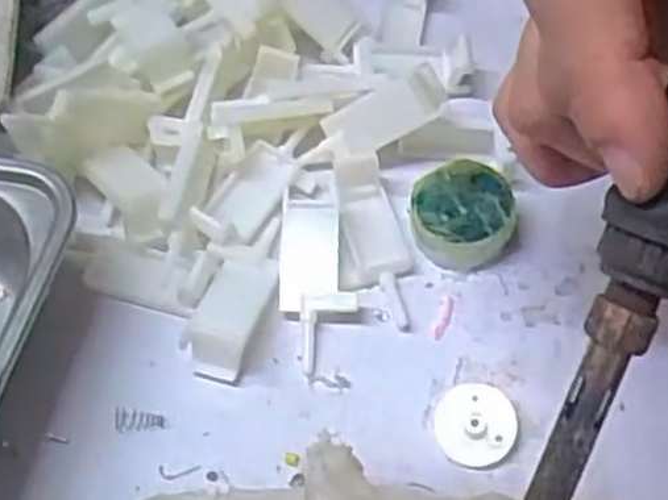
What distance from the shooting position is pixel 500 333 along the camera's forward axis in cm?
28.2

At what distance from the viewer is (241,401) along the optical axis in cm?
27.5

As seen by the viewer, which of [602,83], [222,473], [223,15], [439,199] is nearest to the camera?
[602,83]

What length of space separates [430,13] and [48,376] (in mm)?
196

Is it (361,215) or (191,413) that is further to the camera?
(361,215)

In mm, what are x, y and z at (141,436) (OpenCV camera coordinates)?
(-56, 54, 268)

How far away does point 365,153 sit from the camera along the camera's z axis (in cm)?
30.3

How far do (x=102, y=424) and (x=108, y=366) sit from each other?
0.76 inches

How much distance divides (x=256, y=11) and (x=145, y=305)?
0.108 meters

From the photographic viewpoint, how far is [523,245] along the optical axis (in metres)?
0.294

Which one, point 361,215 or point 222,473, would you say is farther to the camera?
point 361,215

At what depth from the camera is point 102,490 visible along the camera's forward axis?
0.261m

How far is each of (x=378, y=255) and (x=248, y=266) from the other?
4.2cm

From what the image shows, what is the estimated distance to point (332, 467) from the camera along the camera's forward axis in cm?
22.5

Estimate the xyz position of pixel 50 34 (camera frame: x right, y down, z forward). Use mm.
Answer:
(-97, -74, 318)

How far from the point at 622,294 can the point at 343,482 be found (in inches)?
3.43

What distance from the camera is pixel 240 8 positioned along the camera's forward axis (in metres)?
0.320

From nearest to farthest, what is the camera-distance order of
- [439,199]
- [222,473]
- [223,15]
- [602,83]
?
1. [602,83]
2. [222,473]
3. [439,199]
4. [223,15]

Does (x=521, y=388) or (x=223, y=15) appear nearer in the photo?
(x=521, y=388)

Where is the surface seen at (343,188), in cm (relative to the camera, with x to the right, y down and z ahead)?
(0.3, -2.0, 30.7)

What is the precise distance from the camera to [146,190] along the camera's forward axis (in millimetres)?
289

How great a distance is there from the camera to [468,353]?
0.917ft

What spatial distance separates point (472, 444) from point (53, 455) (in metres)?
0.120
